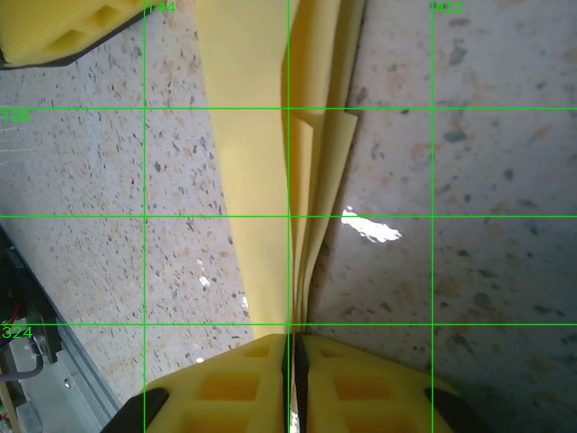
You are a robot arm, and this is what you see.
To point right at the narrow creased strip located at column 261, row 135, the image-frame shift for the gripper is up.
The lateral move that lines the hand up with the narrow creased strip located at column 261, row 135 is 8 millimeters left.
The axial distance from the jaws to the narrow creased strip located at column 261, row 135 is 11 millimeters.
